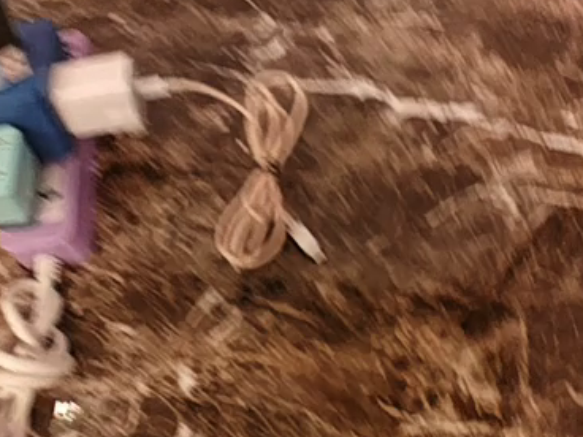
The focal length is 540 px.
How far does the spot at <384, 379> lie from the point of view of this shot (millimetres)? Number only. 268
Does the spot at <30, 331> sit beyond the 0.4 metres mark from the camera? no
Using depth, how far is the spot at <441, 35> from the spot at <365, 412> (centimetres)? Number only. 26.1
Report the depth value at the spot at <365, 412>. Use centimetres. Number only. 26.1
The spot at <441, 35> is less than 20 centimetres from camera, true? no
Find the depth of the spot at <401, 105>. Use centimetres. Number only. 33.9
